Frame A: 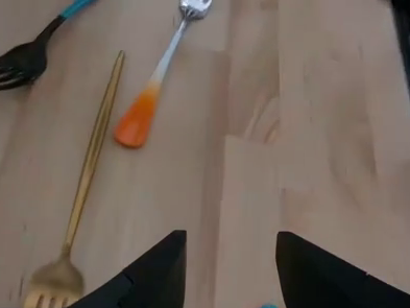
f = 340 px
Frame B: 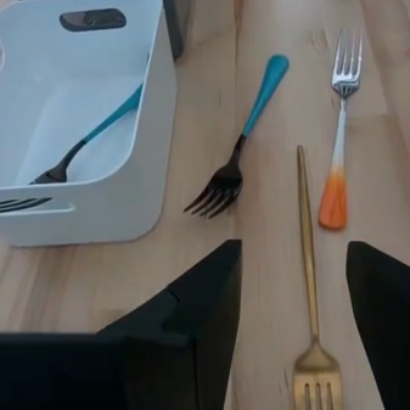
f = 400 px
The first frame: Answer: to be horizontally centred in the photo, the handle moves right.
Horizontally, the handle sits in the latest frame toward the right.
